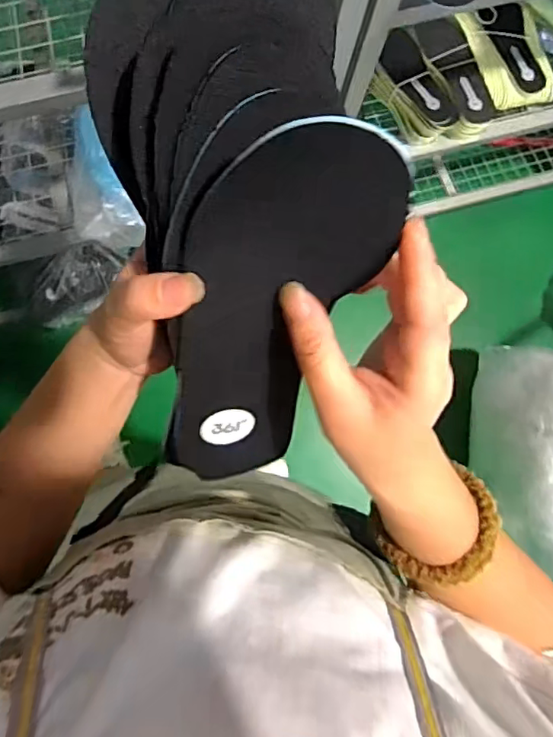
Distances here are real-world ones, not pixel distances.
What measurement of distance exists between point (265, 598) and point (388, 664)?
5.7 centimetres

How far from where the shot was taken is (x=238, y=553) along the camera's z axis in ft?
1.016

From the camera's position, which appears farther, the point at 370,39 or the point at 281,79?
the point at 370,39

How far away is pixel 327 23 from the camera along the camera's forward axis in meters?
0.211

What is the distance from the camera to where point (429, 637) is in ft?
1.014

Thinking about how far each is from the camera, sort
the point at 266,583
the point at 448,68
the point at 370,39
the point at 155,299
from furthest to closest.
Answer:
the point at 448,68
the point at 370,39
the point at 266,583
the point at 155,299

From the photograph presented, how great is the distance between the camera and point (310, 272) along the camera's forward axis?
0.247 metres

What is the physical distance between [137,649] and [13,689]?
48 mm

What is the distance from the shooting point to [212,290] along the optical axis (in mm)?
234

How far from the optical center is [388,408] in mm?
243

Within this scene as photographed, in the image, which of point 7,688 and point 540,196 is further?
point 540,196

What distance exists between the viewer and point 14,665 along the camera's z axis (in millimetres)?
252

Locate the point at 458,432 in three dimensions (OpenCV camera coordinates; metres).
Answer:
(0.368, 0.099, 1.222)

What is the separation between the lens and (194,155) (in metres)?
0.201

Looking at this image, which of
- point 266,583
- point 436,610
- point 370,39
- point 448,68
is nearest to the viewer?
point 266,583

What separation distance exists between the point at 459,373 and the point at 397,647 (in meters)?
0.968

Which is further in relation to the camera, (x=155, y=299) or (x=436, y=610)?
(x=436, y=610)

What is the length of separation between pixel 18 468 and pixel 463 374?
102.3cm

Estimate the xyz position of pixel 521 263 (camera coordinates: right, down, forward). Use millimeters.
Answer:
(607, -282, 1363)

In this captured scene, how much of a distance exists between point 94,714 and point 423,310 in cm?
18.6

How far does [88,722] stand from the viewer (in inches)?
9.01

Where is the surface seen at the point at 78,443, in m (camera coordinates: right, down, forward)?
(-0.113, 0.036, 0.319)

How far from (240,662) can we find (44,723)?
7.5 cm
